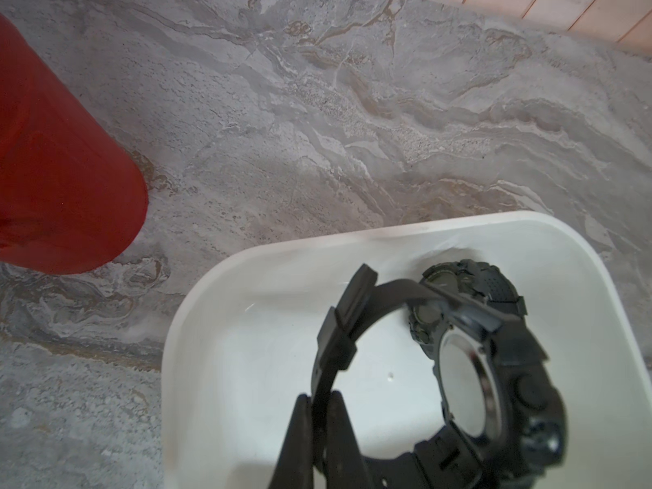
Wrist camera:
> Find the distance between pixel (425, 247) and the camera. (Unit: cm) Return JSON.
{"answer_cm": 16.2}
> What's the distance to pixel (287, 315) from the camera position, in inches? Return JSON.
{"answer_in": 7.2}
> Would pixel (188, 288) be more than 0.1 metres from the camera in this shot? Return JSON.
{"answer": true}
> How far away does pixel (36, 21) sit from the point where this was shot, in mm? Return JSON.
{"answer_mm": 208}
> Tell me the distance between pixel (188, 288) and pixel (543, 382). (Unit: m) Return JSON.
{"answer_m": 0.186}
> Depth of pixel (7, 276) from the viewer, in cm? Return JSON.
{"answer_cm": 16.6}
